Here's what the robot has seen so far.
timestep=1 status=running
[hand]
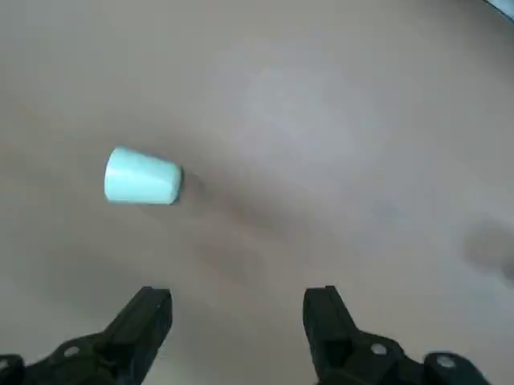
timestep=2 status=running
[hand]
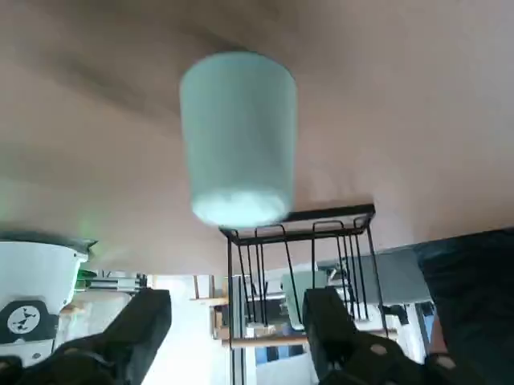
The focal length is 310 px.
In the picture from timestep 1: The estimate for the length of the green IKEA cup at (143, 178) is 9.8 centimeters.
